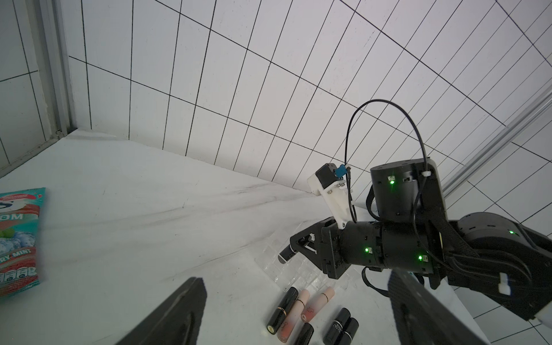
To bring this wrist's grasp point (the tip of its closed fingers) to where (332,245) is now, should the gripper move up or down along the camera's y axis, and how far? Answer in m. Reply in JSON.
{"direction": "down", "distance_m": 0.035}

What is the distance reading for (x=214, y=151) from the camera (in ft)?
1.805

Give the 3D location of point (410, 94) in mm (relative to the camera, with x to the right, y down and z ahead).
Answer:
(348, -208, 541)

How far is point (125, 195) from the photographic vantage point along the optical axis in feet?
1.205

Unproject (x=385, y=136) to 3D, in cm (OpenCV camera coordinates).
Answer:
(30.8, -10.8, 60.3)

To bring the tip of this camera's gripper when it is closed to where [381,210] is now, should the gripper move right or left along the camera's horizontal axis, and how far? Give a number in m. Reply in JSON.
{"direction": "right", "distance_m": 0.114}

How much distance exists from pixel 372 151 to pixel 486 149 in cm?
43.0

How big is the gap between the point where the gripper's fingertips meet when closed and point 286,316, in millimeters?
293

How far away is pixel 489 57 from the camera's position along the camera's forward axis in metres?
0.517

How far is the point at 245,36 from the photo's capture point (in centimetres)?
41.6

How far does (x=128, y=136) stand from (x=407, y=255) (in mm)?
627

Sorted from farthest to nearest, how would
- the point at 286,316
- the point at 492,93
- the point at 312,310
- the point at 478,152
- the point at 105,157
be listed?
the point at 478,152 > the point at 492,93 > the point at 105,157 > the point at 312,310 > the point at 286,316

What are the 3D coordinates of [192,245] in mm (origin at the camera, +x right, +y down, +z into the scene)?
(-171, 125, 356)

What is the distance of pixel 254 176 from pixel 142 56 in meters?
0.378

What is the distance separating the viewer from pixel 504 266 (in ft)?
0.537

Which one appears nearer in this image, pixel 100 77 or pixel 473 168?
pixel 100 77

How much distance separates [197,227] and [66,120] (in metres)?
0.382

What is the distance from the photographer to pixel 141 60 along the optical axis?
1.358ft

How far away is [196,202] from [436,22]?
2.230ft

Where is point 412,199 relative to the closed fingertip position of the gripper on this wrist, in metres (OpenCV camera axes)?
(0.135, -0.025, 0.112)

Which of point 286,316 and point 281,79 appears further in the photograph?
point 281,79

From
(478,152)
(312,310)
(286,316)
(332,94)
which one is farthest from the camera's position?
(478,152)

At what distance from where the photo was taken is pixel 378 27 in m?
0.444

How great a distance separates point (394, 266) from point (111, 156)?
1.824 feet

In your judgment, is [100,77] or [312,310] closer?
[312,310]

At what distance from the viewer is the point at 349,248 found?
0.828ft

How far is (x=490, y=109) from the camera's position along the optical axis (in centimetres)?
60.4
